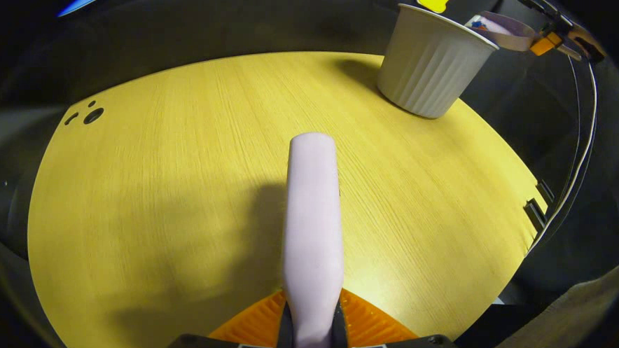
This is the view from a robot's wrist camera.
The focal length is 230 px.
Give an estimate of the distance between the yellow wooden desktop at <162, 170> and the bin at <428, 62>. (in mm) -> 441 mm.
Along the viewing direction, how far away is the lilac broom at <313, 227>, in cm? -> 11.6 cm.
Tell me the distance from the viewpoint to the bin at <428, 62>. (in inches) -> 11.8 in.
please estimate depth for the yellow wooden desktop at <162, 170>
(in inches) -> 9.2 in.
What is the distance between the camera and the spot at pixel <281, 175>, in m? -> 0.259 m.
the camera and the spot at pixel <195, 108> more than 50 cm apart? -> No.
